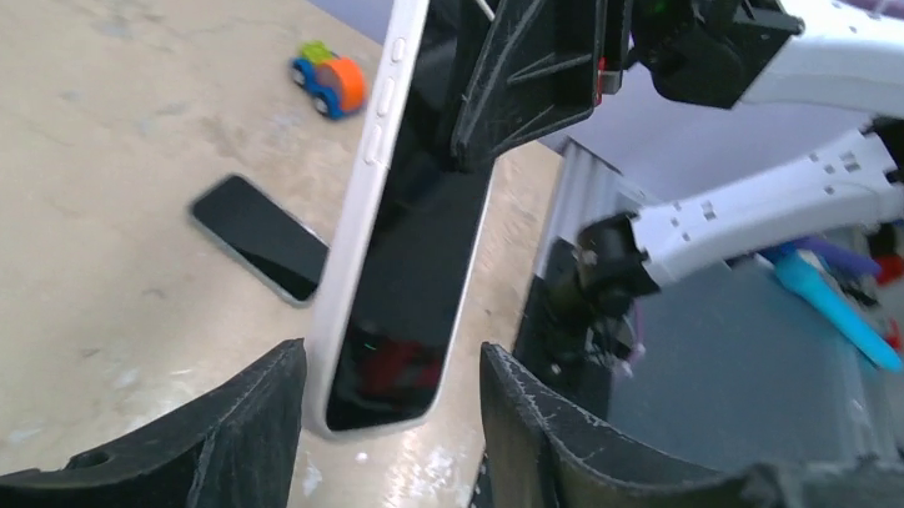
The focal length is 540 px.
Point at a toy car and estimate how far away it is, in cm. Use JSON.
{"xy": [325, 73], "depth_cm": 62.4}
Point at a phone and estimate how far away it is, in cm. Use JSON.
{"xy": [245, 221], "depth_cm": 52.6}
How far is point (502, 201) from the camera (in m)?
0.697
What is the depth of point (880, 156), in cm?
40.0
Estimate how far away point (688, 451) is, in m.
0.607
